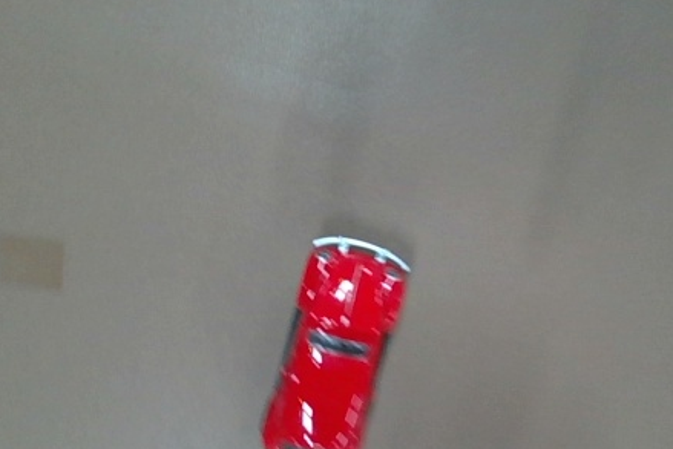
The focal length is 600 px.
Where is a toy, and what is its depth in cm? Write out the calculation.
Location: (334, 365)
Endpoints: (286, 352), (378, 376)
Span in pixels = sqrt((378 - 286)^2 + (376 - 352)^2) = 95 px
True span ≈ 4.2 cm
Distance from the camera = focal length * true span / span in pixels = 600 * 4.2 / 95 = 26.5 cm
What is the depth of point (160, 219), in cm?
26.5
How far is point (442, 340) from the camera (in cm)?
27.7
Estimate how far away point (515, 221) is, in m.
0.27
